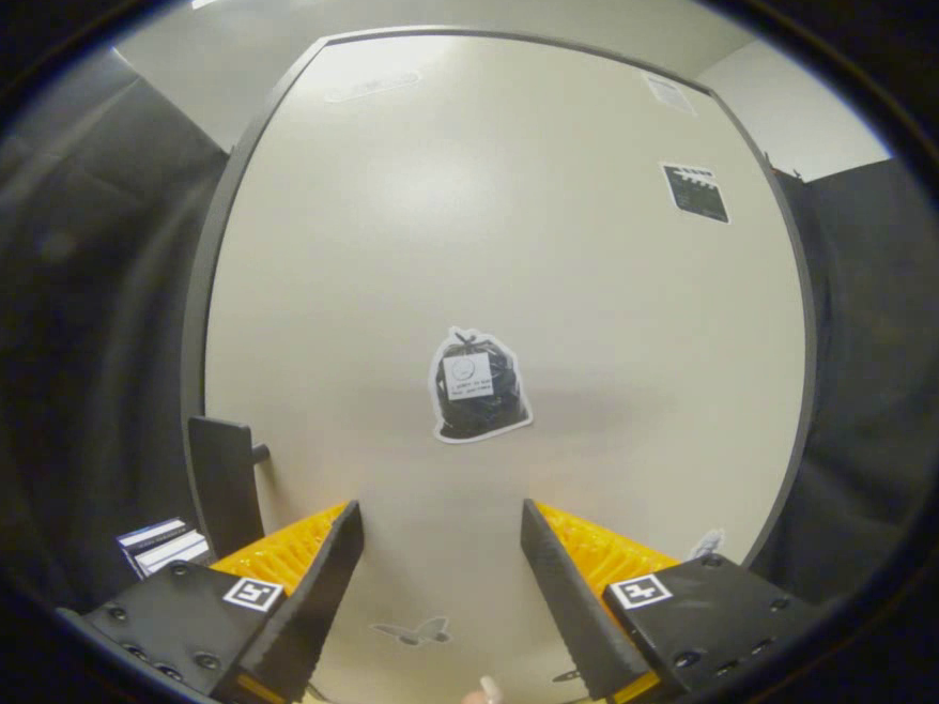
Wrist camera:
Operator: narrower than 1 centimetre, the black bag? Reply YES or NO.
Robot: NO.
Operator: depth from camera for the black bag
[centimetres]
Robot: 13.2 centimetres.
